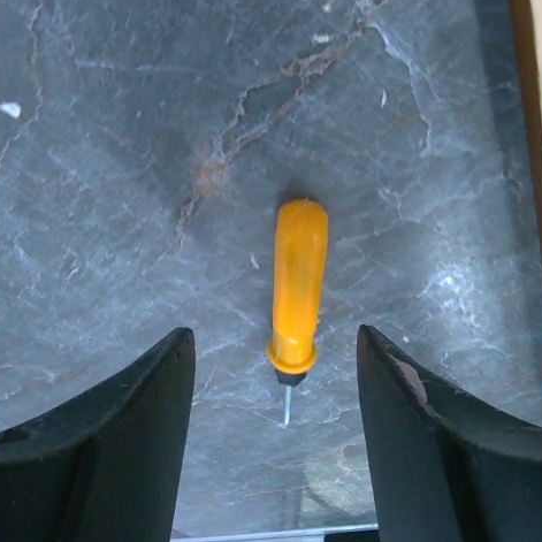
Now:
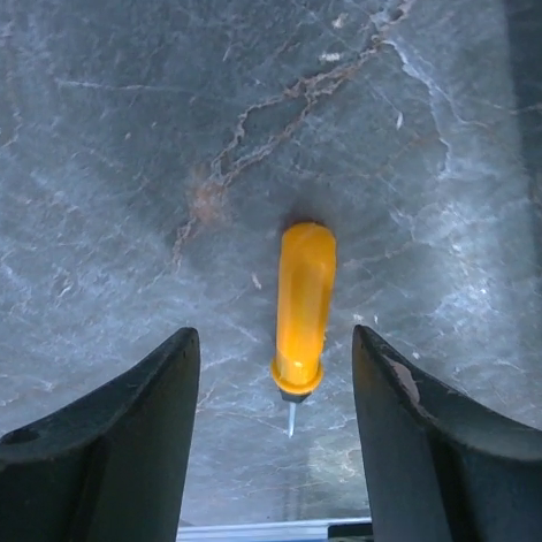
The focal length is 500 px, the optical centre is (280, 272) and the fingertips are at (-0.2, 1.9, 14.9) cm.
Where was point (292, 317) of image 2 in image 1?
[287, 296]
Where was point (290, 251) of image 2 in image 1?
[285, 228]
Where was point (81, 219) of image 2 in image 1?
[91, 197]
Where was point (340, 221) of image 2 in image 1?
[331, 198]
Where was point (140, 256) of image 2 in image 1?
[146, 235]
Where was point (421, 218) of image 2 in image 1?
[406, 195]
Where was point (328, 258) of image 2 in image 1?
[320, 235]
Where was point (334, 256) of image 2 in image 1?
[326, 233]
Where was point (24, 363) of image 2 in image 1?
[29, 351]
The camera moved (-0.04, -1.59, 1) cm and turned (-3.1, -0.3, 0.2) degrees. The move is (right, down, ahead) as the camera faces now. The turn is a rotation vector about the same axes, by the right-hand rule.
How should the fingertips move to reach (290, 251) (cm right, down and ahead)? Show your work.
In image 1: (285, 228)
Lens distortion: small
With the camera's turn undone = (285, 228) rotated by (3.1, 0.3, -0.2) degrees = (287, 201)
Parallax in y = 201 - 251 = -50 px
Pixels from centre = 201 - 272 = -71 px
Depth = (focal length · move down - pixels from centre · move ahead) / parallax = (500 · (-1.59) - (-71) · 1) / (-50) = (-795 - (-71)) / (-50) = -724 / (-50) = 14.5 cm
Right of the camera = (x - centre x) · depth / focal length = (290 - 280) · 14.5 / 500 = 0.3 cm
Down from the camera = (y - centre y) · depth / focal length = (251 - 272) · 14.5 / 500 = -0.6 cm
Offset = (right, down, depth) - fingertips = (0.3, -0.6, 14.5) - (-0.2, 1.9, 14.9) = (0.5, -2.5, -0.4) cm
Would the fingertips close on that exact spot? no
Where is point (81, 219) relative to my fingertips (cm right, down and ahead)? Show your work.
In image 1: (91, 197)
Lens distortion: small
With the camera's turn undone = (91, 197) rotated by (3.1, 0.3, -0.2) degrees = (92, 170)
Parallax in y = 170 - 219 = -49 px
Pixels from centre = 170 - 272 = -102 px
Depth = (focal length · move down - pixels from centre · move ahead) / parallax = (500 · (-1.59) - (-102) · 1) / (-49) = (-795 - (-102)) / (-49) = -693 / (-49) = 14.1 cm
Right of the camera = (x - centre x) · depth / focal length = (81 - 280) · 14.1 / 500 = -5.6 cm
Down from the camera = (y - centre y) · depth / focal length = (219 - 272) · 14.1 / 500 = -1.5 cm
Offset = (right, down, depth) - fingertips = (-5.6, -1.5, 14.1) - (-0.2, 1.9, 14.9) = (-5.4, -3.4, -0.8) cm
Would the fingertips close on that exact spot? no
